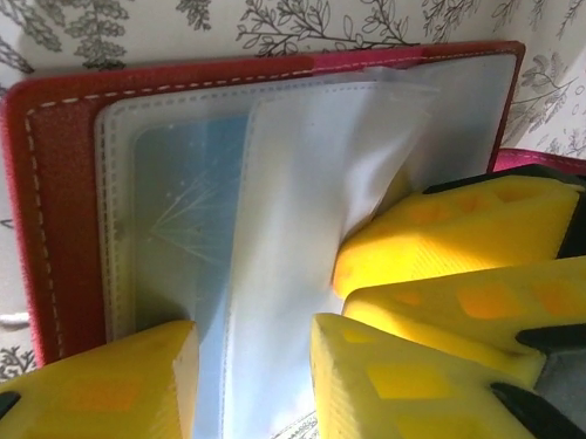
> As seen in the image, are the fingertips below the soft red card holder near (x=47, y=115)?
yes
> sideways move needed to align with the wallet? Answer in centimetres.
left: 1.3
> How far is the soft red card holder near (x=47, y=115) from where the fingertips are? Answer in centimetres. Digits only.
6.0
